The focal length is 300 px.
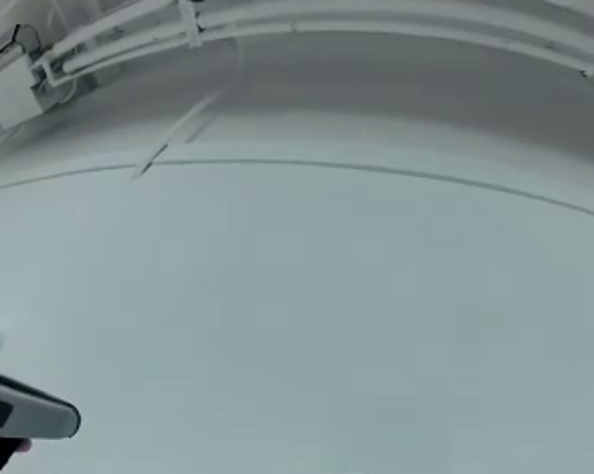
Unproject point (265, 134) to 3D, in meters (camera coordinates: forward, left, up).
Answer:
(1.441, 0.146, 0.469)

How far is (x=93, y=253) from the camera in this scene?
3.281 feet

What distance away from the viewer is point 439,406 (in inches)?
17.99

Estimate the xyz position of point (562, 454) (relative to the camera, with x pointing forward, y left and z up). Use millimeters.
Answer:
(326, -483, -372)

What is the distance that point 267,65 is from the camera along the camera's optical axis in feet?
6.828

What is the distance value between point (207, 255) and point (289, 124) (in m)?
0.871

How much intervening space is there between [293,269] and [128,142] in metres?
1.428

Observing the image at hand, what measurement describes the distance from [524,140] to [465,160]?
0.488 meters

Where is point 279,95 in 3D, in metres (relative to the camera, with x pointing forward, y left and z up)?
(1.762, 0.109, 0.799)

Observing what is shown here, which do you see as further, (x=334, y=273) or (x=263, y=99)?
(x=263, y=99)

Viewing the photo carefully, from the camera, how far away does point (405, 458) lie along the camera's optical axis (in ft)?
1.321

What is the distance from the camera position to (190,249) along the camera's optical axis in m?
0.895

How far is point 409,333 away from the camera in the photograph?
1.902ft

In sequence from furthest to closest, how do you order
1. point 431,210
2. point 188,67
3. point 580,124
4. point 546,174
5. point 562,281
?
point 188,67 → point 580,124 → point 546,174 → point 431,210 → point 562,281

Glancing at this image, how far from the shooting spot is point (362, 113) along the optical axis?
1463mm

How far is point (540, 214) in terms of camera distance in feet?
2.574

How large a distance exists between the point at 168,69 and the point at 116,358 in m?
2.389

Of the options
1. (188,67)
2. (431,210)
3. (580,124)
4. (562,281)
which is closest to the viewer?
(562,281)

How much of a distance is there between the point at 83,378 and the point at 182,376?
11.75 inches

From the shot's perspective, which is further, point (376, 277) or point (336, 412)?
point (376, 277)

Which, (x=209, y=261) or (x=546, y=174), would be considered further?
(x=546, y=174)

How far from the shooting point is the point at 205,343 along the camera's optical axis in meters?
0.656

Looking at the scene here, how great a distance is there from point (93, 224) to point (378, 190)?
1.043m
